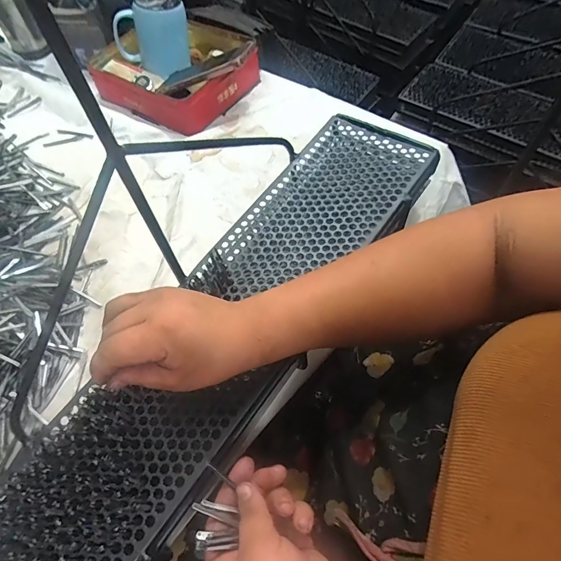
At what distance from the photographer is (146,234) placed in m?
0.515

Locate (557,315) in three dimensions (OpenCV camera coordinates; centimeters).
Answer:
(17.9, 2.4, 25.3)

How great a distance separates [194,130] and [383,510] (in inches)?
24.08

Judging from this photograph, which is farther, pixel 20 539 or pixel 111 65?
pixel 111 65

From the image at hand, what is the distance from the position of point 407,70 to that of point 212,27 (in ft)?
2.091

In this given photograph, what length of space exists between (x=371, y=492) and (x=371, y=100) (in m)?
1.035

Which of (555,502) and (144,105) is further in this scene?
(144,105)

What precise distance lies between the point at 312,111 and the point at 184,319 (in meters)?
0.503

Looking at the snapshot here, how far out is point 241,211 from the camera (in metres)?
0.550

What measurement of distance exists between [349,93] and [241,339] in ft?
3.146

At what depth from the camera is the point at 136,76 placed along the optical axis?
673 millimetres

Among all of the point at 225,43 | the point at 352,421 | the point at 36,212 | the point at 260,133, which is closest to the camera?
the point at 352,421

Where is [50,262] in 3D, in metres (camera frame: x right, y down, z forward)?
(-0.302, -0.020, 0.496)

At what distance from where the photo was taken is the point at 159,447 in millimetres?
316

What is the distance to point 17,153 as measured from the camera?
618 millimetres

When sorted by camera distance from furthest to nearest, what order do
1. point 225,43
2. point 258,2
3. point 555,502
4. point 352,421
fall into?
point 258,2
point 225,43
point 352,421
point 555,502

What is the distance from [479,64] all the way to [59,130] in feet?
2.929

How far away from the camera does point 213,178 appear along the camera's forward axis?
58.6 cm

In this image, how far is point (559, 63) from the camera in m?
0.951

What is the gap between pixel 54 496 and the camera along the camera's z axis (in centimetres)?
28.6

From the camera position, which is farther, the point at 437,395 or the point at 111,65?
the point at 111,65

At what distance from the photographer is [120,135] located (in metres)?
0.635

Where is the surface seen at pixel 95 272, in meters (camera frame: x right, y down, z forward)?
(-0.240, -0.007, 0.490)
